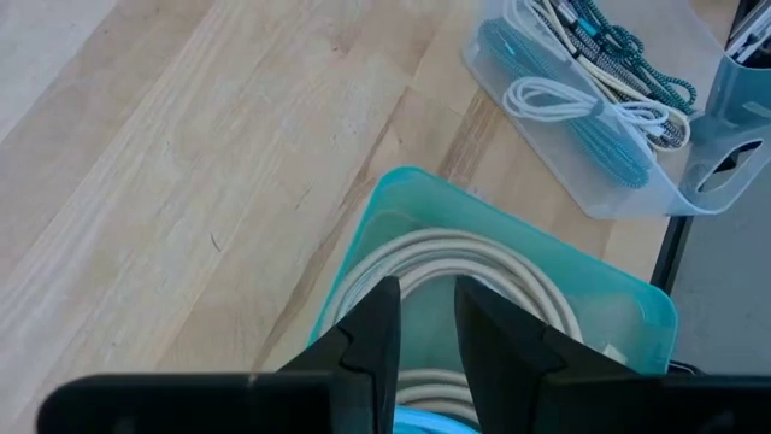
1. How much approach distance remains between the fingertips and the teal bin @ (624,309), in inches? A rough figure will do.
5
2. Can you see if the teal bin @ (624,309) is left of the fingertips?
no
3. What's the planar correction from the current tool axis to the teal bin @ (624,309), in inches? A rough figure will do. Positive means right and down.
(6, 4)
